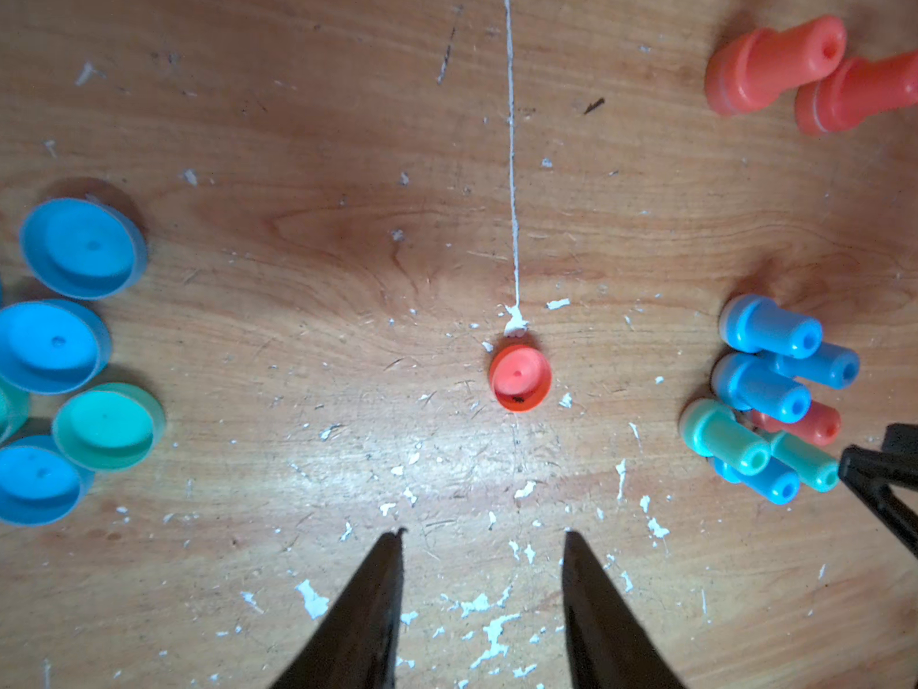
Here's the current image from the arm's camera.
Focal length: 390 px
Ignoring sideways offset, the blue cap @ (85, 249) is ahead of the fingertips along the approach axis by 4.9 centimeters.
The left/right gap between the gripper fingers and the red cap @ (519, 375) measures 1.8 centimeters to the right.
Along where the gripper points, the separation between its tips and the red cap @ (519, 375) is 7.9 centimeters.
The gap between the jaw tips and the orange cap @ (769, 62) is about 18.1 centimeters.
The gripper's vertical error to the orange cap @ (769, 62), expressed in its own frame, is 10.6 centimeters up.
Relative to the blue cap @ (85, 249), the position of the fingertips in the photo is lower.
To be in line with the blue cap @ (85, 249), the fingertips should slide 11.4 centimeters to the left.
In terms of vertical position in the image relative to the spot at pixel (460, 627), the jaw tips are further up.
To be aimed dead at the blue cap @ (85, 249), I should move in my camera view up.
